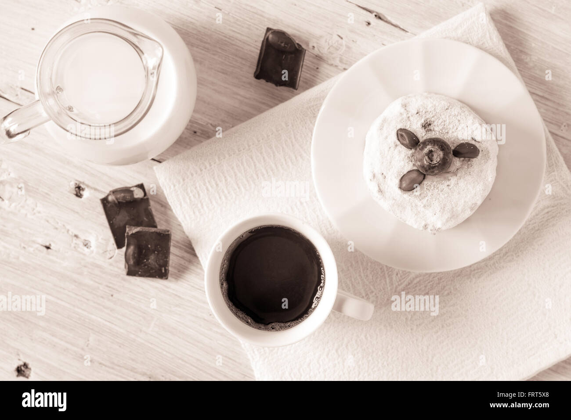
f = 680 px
What distance is the white ceramic cup located at (317, 314) from the camera at? A rough figure will do. Spell it out.

Thirty-seven centimetres

Depth to the cup of black coffee located at (276, 281), please. A rough figure will do. Spell it out.

Thirty-nine centimetres

Estimate the real-world distance between the dark chocolate chunk located at (127, 210) and the white ceramic cup located at (317, 314). A rough figure will do. Spell it out.

Thirteen centimetres

is the powdered sugar cake located at (439, 188) closer than 54 centimetres to the camera
Return a boolean.

True

Tell me the distance from the camera to the point at (243, 119). A rough figure will do. Spell it out.

Forty-one centimetres

camera to the dark chocolate chunk located at (127, 210) distance pls
A rough figure will do. Spell it out.

Forty-one centimetres

